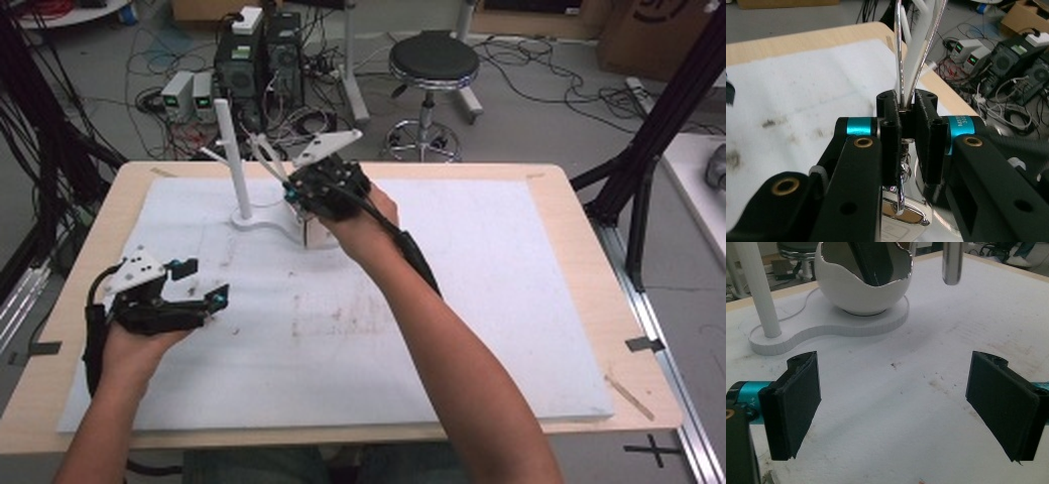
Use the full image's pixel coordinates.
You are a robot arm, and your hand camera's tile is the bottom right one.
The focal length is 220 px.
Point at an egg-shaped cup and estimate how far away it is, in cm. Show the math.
Position in the image: (862, 289)
Edges: (816, 278), (910, 278)
Size in the image = 910 - 816 = 94 px
Physical size ≈ 12.4 cm
Depth = focal length * physical size / size in the image = 220 * 12.4 / 94 = 29.0 cm
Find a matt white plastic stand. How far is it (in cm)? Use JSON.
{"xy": [827, 327], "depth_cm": 30.1}
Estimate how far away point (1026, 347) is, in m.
0.307
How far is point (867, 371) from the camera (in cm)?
25.4
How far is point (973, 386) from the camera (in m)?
0.107
